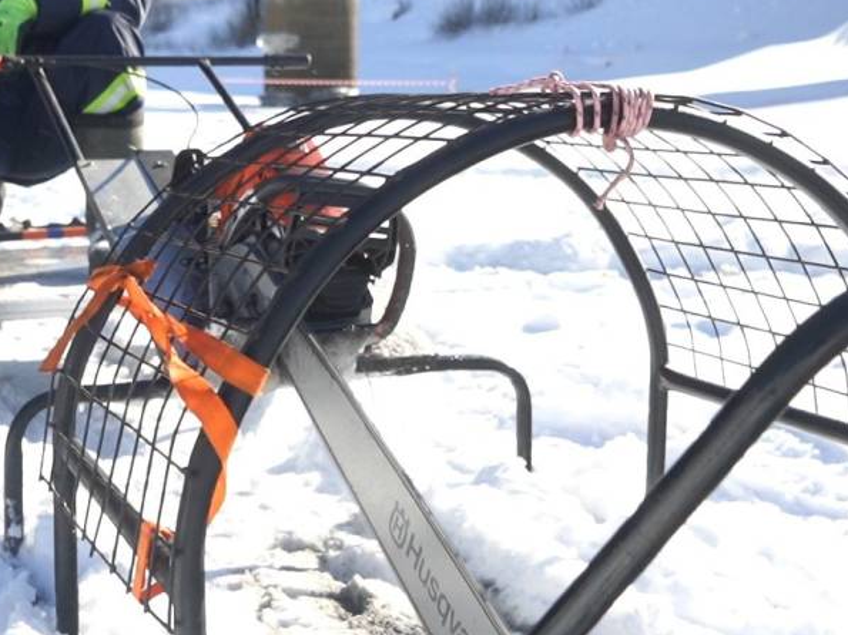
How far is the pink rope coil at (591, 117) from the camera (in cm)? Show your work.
Edges: (496, 89), (604, 206)
True size ≈ 22.9 cm
Apparent size = √((604 − 496)² + (206 − 89)²) = 159 px
Focal length ≈ 1210 px
Depth = focal length × true size / apparent size = 1210 × 22.9 / 159 = 174.3 cm
